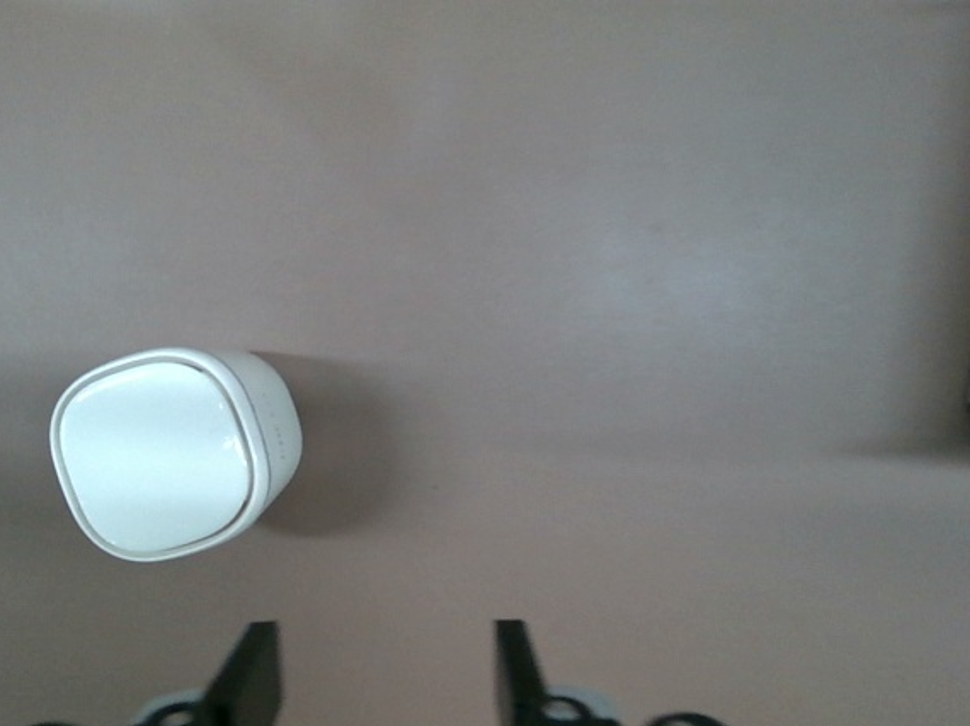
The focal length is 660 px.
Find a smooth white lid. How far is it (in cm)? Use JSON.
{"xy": [150, 446], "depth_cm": 40.6}
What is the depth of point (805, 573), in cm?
53.5
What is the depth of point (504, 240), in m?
0.509
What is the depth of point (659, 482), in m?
0.530
